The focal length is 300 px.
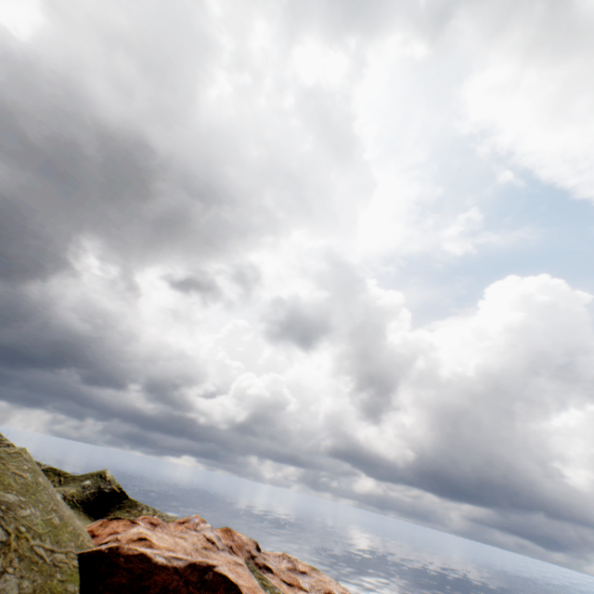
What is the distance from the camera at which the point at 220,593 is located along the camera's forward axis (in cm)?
2084

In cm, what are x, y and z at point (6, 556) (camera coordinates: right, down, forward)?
(-1624, 1452, 1662)

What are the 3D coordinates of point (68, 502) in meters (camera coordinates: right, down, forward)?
(-25.52, 22.93, 33.12)

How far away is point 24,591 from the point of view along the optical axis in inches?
634

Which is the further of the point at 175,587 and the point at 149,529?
the point at 149,529

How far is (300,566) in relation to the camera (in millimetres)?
40688

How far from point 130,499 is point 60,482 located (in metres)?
9.49

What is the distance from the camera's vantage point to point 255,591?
24875 millimetres

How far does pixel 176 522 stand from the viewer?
112ft

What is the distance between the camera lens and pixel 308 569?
41875mm

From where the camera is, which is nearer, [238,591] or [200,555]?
[238,591]

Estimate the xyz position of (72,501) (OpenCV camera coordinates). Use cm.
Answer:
(-2547, 2326, 3375)

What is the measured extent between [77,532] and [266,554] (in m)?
26.6

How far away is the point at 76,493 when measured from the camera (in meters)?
35.3

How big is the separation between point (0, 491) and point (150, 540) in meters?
11.2

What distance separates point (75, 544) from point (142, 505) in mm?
19877

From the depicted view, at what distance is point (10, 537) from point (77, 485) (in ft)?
79.5

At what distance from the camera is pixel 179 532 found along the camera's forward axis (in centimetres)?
2984

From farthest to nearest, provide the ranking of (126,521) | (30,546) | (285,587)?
(285,587) > (126,521) > (30,546)

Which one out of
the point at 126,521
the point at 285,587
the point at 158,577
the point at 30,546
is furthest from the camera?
the point at 285,587

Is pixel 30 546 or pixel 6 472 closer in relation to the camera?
pixel 30 546

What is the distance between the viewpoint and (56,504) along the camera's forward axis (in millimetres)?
22359

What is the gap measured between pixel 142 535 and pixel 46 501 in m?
7.52
